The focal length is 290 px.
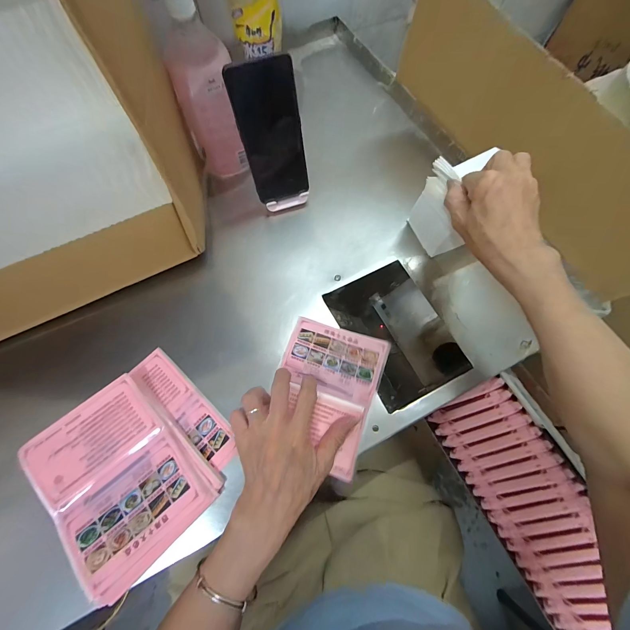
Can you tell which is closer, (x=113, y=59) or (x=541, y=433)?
(x=113, y=59)

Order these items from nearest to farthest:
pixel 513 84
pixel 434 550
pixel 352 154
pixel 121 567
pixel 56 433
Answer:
pixel 121 567 < pixel 56 433 < pixel 513 84 < pixel 434 550 < pixel 352 154

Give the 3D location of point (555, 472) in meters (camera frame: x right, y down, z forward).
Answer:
(0.292, 0.191, 0.347)

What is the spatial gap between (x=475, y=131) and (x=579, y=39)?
79.1cm

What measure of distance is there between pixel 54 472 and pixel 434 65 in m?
0.693

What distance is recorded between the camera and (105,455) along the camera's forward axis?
0.306 m

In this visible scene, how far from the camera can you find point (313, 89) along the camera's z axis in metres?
0.531

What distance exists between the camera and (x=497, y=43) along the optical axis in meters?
0.340

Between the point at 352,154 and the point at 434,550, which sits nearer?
the point at 434,550

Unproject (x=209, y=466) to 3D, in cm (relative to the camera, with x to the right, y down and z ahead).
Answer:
(-11.4, 16.3, 30.9)

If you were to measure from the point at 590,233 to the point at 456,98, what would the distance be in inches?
10.09

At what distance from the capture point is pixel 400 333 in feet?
1.754

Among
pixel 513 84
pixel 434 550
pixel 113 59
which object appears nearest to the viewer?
pixel 113 59

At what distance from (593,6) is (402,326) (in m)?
1.010

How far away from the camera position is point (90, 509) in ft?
0.935

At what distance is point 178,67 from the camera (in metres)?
0.342

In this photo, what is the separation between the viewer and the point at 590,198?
32.2 cm

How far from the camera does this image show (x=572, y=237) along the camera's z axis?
35.0 centimetres

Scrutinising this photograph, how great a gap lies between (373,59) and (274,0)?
0.256m

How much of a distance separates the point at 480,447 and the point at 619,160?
364mm

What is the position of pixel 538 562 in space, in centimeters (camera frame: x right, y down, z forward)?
(27.7, 30.7, 35.5)

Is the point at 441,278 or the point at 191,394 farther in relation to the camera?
the point at 441,278

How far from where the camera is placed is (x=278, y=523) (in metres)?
0.262
